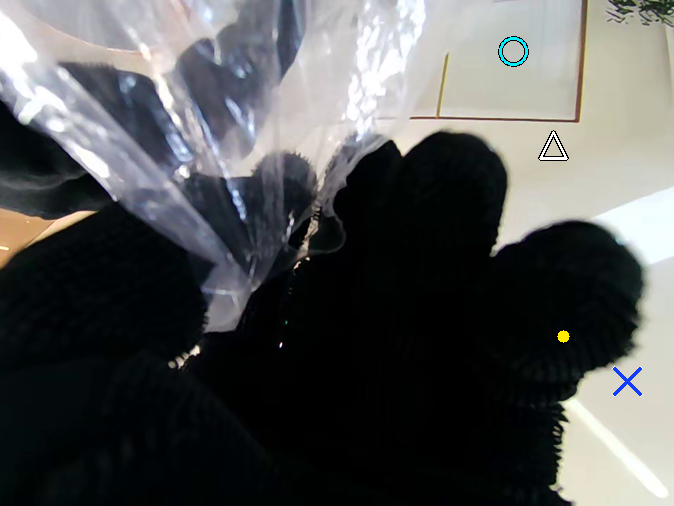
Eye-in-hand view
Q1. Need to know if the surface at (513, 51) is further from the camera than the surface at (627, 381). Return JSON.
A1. {"value": true}

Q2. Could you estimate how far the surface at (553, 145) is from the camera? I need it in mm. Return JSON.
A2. {"value_mm": 365}

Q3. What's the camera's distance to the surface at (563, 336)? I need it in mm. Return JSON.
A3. {"value_mm": 64}

